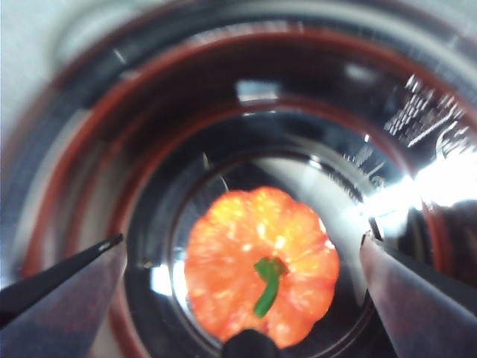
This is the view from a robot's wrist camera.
Prompt: what move, relative to the hand itself, reaches the orange pumpkin near 232,254
Use centimeters. A rough figure will do.
Response: Left by 1 cm; down by 1 cm; forward by 1 cm.

Prompt: what move, relative to the hand itself, reaches the shiny inner pot near 246,112
Use centimeters. A rough figure will do.
Response: Right by 0 cm; up by 3 cm; forward by 10 cm.

